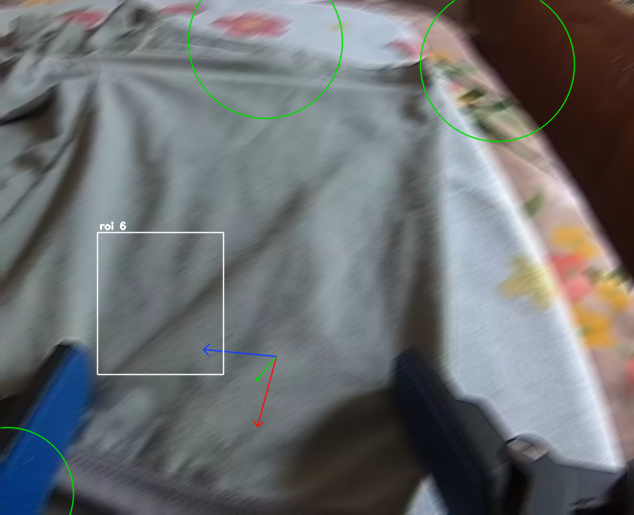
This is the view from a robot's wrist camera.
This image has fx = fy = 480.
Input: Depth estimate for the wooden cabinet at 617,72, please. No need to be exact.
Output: About 1.11 m.
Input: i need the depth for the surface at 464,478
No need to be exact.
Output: About 0.08 m.
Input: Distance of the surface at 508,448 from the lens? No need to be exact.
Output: About 0.08 m.
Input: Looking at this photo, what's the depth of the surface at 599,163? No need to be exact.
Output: About 1.24 m.
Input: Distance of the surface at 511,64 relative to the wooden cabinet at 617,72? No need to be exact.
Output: About 0.59 m.
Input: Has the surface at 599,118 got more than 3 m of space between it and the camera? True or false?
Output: False.
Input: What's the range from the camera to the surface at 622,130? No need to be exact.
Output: About 1.13 m.
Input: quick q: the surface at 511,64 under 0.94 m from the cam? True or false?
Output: False.
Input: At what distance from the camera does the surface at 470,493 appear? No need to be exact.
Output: About 0.08 m.
